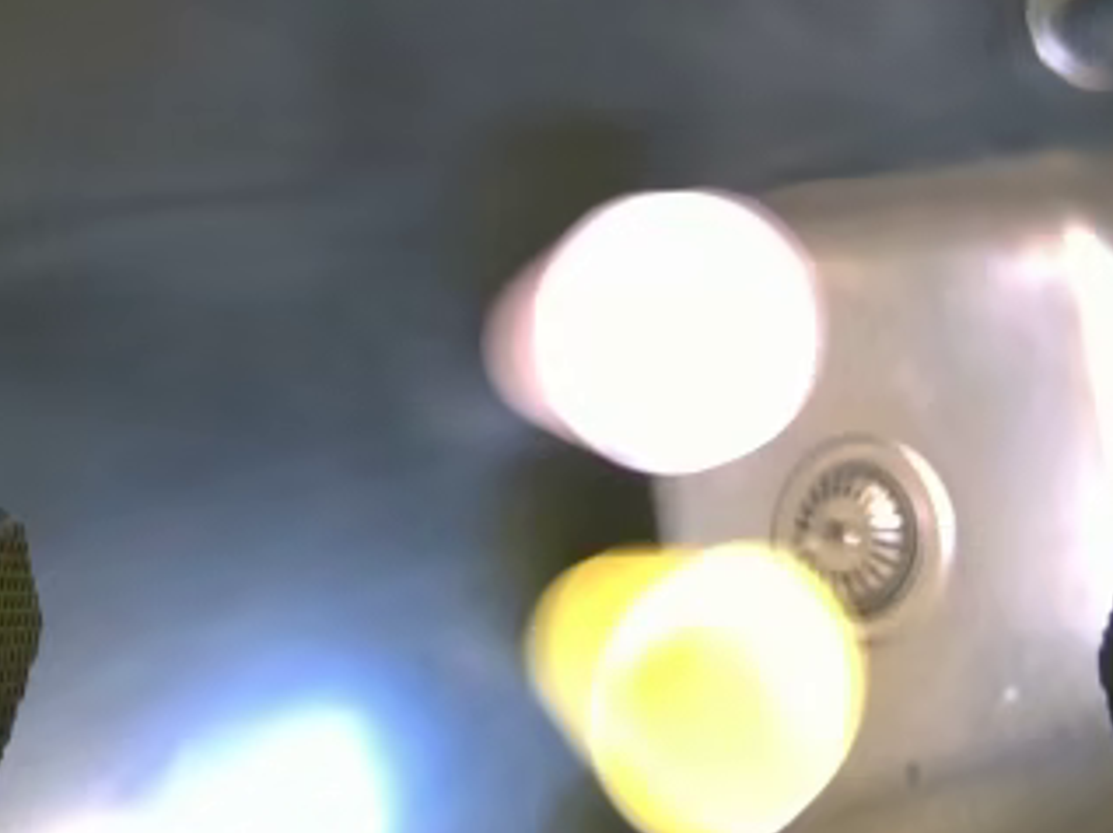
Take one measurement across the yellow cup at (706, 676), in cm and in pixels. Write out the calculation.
Actual span ~ 8.2 cm
Endpoints: (589, 761), (828, 590)
Span in pixels = sqrt((828 - 589)**2 + (761 - 590)**2) = 294 px
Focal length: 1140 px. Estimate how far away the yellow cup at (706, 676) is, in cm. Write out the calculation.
Distance = focal length * actual span / span in pixels = 1140 * 8.2 / 294 = 31.8 cm
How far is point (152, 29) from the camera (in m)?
0.35
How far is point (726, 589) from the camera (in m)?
0.32
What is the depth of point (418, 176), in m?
0.38
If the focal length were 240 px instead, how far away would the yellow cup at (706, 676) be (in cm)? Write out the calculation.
Distance = focal length * actual span / span in pixels = 240 * 8.2 / 294 = 6.7 cm
